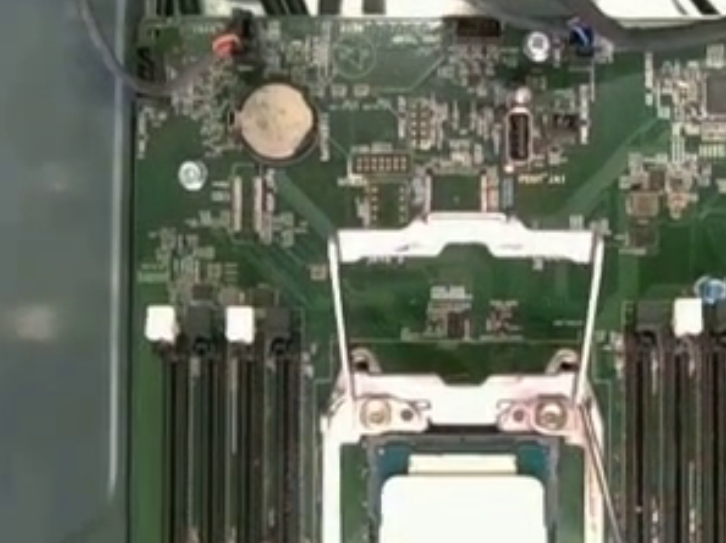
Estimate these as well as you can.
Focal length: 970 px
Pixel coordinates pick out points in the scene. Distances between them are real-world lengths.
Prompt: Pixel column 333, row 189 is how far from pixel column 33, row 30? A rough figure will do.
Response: 9 cm

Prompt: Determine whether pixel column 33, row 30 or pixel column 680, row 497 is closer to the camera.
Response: pixel column 33, row 30

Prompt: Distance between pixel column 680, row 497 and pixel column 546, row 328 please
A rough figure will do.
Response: 6 cm

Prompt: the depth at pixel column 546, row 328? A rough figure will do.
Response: 26 cm

